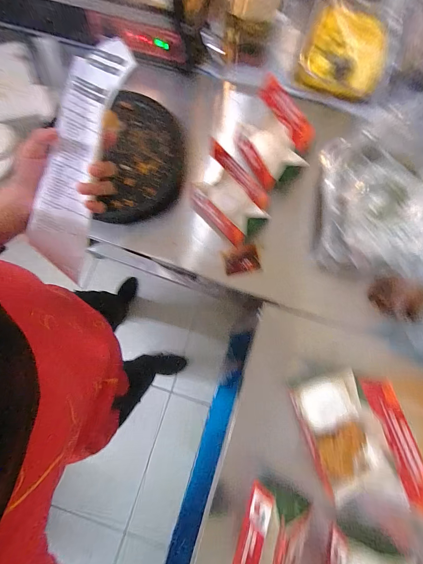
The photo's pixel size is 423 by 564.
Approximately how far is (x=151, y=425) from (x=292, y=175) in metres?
1.233

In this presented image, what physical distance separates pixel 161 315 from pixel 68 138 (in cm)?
113.0

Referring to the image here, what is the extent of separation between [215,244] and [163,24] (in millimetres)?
561

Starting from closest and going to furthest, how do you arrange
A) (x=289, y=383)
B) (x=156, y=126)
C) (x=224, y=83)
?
1. (x=289, y=383)
2. (x=156, y=126)
3. (x=224, y=83)

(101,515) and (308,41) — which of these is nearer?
(308,41)

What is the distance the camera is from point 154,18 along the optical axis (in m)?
0.664

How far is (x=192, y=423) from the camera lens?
1292 mm

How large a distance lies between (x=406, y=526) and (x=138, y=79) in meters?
1.242

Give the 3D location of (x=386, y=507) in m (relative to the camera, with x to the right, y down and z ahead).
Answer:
(0.361, 0.465, 0.560)

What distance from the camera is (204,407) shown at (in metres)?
1.296

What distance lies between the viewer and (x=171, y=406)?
131.0cm

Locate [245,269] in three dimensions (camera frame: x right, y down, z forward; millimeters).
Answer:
(81, -29, 636)

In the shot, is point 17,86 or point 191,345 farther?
point 191,345

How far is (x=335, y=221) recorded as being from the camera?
0.603 metres

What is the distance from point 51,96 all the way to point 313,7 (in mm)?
758

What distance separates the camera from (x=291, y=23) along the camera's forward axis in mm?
764

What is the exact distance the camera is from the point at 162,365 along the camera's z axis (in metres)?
1.317

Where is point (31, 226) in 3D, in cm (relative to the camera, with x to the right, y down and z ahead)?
(-22.1, -6.8, 33.2)

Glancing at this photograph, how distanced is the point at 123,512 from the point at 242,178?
1445 mm

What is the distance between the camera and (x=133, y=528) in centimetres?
115.9

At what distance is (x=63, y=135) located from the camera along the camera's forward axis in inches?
12.00

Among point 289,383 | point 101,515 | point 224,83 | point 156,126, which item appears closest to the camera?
point 289,383

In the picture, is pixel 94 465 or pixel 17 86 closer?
pixel 17 86
